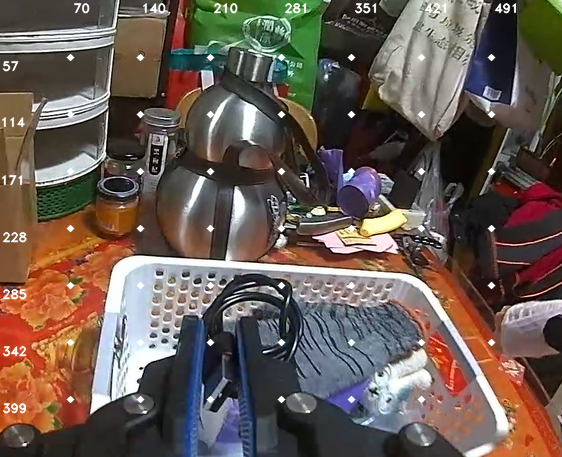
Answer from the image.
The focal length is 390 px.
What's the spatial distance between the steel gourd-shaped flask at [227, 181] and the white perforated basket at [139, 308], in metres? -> 0.173
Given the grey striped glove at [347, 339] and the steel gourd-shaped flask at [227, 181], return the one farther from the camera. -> steel gourd-shaped flask
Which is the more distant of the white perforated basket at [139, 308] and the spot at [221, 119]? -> spot at [221, 119]
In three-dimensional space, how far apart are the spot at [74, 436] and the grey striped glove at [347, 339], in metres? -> 0.253
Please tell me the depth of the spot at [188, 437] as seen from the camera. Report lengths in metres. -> 0.067
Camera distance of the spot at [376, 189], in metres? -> 0.692
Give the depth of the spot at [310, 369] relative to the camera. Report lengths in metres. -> 0.259
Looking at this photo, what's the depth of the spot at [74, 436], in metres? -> 0.060
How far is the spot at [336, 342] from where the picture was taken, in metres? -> 0.288
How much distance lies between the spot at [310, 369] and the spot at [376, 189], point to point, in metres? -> 0.488
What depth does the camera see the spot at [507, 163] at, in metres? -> 2.016
